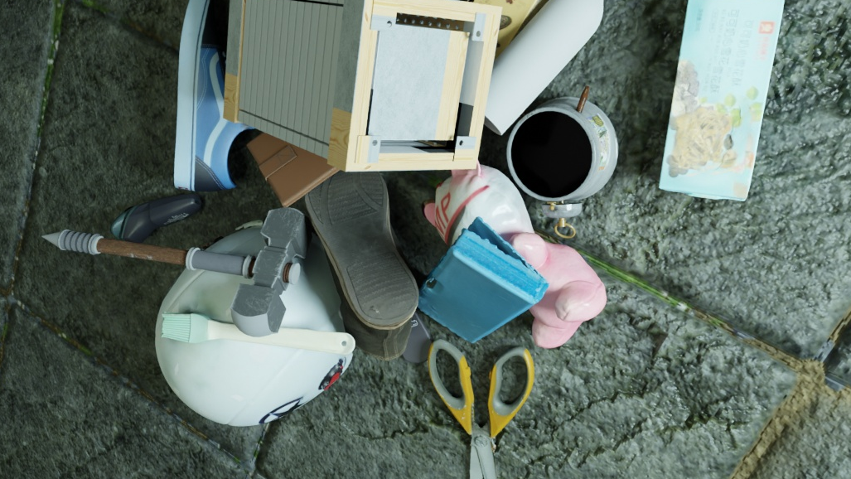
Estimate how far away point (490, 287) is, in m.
0.726
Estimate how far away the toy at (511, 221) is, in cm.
76.8
